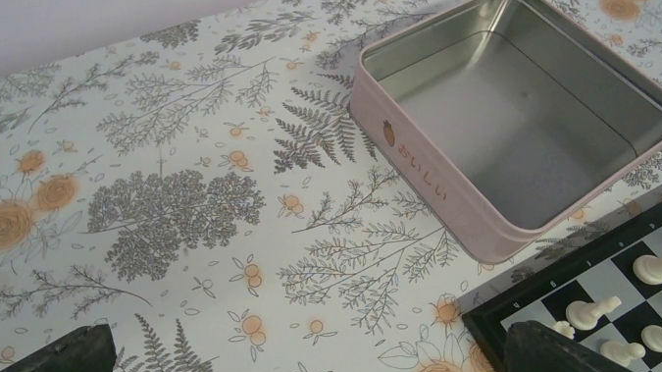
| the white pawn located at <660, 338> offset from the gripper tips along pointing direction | 13 cm. |
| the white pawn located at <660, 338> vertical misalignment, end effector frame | Down by 12 cm. |
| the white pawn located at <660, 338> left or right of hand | Right. |
